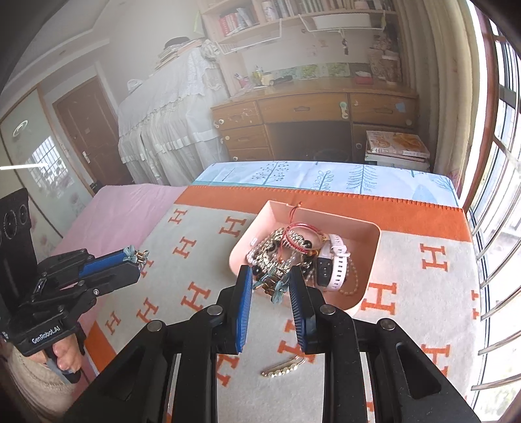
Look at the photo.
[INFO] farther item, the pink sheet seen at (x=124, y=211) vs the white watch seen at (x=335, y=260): the pink sheet
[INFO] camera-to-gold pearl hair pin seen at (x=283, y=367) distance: 198 mm
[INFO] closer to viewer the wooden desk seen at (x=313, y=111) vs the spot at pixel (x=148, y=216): the spot at pixel (x=148, y=216)
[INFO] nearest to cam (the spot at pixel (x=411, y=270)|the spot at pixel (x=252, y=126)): the spot at pixel (x=411, y=270)
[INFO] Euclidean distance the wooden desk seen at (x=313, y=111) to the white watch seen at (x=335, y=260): 1015 mm
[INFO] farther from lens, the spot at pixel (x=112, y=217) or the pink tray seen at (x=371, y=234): the spot at pixel (x=112, y=217)
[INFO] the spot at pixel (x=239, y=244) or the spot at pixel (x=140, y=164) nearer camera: the spot at pixel (x=239, y=244)
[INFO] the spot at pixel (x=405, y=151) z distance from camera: 601 mm
